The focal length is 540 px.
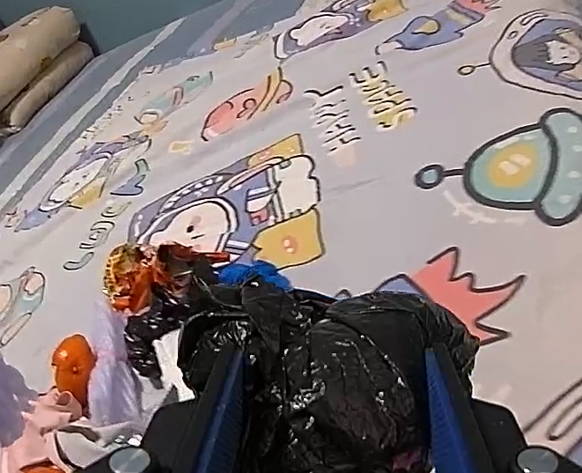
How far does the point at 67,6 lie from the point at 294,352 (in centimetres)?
232.7

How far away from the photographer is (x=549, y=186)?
0.40m

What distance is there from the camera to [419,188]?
47.8 cm

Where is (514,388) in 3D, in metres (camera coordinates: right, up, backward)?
(0.132, -0.091, -0.294)

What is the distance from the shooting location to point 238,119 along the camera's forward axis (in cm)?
79.4

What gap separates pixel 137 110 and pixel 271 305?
105.6cm

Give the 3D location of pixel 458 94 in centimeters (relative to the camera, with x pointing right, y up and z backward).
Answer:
(18.6, 15.9, -57.1)

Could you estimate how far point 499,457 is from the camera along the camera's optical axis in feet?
0.25

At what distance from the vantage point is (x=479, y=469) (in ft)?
0.24

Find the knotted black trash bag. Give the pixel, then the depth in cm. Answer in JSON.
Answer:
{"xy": [336, 406], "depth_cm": 11.4}

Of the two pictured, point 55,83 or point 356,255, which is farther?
point 55,83

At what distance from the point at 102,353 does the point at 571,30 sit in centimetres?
66.9

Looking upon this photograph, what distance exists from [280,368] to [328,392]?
13 millimetres

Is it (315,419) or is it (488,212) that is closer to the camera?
(315,419)

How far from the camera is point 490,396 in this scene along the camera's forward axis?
0.30m

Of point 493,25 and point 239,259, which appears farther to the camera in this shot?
point 493,25

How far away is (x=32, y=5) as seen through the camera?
6.701ft

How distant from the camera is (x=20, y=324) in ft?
2.11
